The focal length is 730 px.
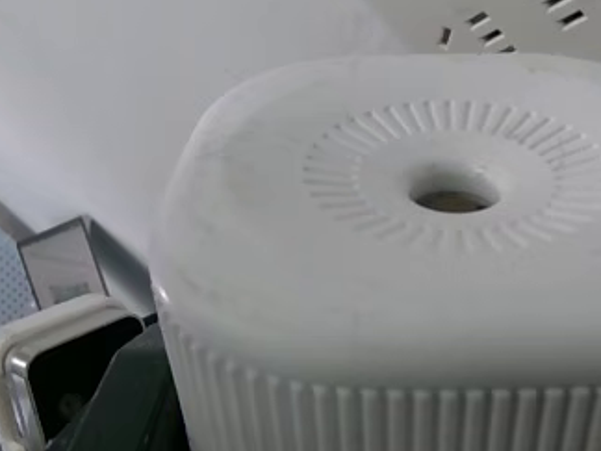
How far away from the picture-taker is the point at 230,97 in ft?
0.269

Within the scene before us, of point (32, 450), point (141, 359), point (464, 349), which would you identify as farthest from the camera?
point (32, 450)

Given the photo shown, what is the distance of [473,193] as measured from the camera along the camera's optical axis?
74 millimetres

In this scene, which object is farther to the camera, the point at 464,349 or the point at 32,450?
the point at 32,450

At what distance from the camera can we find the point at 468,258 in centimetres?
5.9

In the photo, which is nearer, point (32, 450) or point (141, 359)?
point (141, 359)

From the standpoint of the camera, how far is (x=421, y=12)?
0.611ft

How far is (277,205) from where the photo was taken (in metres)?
0.066

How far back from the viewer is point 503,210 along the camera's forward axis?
66 millimetres

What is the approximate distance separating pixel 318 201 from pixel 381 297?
15 mm

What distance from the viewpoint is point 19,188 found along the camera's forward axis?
987 millimetres

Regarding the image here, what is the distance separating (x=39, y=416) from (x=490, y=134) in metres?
0.167

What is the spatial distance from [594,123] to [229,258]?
1.67 inches

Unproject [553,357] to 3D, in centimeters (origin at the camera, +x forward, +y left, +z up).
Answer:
(5.3, -1.9, -1.0)

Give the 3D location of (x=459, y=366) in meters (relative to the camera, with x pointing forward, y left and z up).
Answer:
(0.053, -0.012, -0.011)

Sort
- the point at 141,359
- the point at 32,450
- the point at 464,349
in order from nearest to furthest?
the point at 464,349 → the point at 141,359 → the point at 32,450

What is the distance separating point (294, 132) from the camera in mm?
76

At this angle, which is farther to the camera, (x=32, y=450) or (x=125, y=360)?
(x=32, y=450)

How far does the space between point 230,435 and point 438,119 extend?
0.040m

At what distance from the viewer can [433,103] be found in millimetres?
81

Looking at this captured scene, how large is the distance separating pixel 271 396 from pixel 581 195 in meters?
0.034

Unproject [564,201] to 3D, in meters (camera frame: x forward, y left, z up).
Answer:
(0.066, -0.025, 0.002)

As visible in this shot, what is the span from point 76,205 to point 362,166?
81.9 cm
